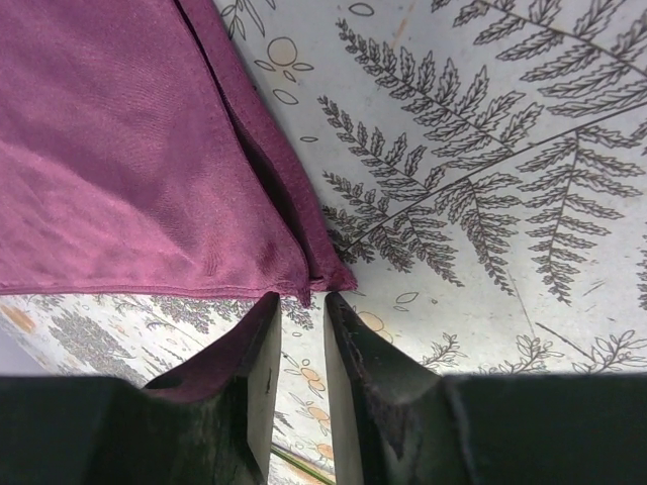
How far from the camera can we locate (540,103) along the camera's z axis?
8.3cm

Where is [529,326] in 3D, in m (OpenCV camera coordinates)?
(0.055, 0.023, 0.119)

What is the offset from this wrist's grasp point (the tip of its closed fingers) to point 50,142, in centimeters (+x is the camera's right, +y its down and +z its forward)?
(-10.3, -6.0, 2.2)

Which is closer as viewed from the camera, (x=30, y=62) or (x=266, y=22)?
(x=266, y=22)

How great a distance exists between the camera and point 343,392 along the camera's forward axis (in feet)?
0.279

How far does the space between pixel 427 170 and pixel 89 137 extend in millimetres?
123

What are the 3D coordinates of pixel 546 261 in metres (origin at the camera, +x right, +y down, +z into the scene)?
(0.052, 0.004, 0.103)

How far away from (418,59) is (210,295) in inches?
5.18

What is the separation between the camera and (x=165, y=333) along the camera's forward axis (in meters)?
0.256

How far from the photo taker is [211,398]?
0.171 feet

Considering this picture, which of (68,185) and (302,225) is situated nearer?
(302,225)

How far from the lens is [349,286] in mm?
142

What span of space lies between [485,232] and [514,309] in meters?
0.026

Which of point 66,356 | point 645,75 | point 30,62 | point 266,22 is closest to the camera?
point 645,75

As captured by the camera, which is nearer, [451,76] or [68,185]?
[451,76]

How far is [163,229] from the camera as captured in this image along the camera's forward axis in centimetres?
16.5

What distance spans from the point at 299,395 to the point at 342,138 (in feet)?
0.499

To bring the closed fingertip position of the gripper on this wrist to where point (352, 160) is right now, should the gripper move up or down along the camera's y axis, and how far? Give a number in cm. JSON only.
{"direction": "up", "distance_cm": 4.1}

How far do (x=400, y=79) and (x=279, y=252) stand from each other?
69 millimetres

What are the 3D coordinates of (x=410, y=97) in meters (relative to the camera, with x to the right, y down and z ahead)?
(0.018, -0.031, 0.094)

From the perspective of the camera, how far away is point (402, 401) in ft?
0.138

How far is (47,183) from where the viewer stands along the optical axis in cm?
19.5

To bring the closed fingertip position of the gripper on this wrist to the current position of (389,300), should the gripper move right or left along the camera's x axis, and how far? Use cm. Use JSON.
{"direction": "right", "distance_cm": 2.8}

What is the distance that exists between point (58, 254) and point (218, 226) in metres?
0.157

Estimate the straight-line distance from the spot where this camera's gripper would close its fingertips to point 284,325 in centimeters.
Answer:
3.7

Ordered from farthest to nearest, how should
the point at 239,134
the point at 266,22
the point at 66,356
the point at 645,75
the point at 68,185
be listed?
the point at 66,356, the point at 68,185, the point at 239,134, the point at 266,22, the point at 645,75

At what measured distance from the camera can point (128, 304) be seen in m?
0.253
